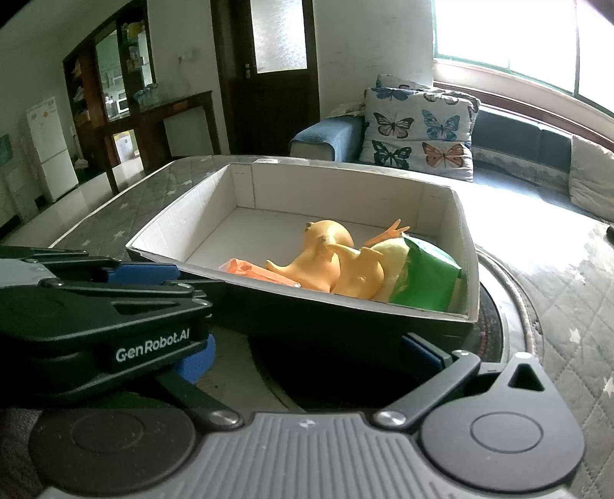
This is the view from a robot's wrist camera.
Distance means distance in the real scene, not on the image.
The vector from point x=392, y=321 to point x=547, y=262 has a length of 11.6in.
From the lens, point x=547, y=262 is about 10.9in away.
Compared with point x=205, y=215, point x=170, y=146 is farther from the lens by 86.5in.
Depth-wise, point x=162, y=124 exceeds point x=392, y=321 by 86.9in.
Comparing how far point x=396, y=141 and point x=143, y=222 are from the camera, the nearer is point x=143, y=222.
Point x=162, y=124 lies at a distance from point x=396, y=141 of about 91.2in.
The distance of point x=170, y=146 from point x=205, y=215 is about 110.4in.
